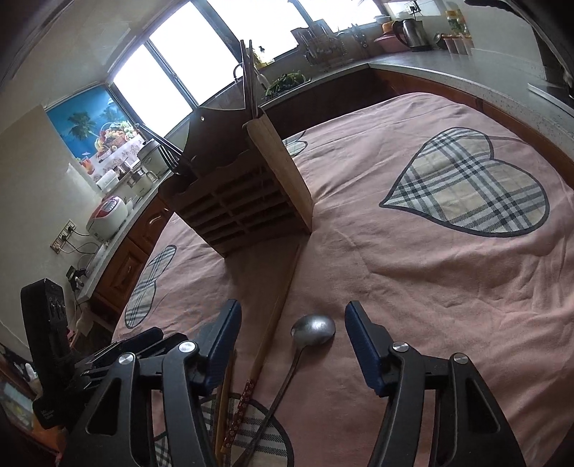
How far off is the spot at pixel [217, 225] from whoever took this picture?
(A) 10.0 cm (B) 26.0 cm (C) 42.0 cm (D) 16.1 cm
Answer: (B) 26.0 cm
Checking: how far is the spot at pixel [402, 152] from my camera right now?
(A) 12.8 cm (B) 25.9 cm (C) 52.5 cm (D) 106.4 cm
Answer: (B) 25.9 cm
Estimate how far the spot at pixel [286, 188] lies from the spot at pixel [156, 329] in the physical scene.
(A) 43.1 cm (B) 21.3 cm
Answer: (B) 21.3 cm
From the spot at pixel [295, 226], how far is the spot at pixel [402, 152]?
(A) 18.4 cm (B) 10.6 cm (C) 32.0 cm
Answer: (A) 18.4 cm
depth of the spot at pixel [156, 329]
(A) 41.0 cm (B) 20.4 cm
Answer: (B) 20.4 cm
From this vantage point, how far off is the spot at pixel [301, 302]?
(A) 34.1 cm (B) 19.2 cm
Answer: (B) 19.2 cm
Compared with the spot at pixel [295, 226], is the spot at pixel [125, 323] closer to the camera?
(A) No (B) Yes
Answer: (A) No
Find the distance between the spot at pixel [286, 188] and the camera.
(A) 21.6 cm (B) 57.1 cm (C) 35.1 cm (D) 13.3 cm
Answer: (A) 21.6 cm
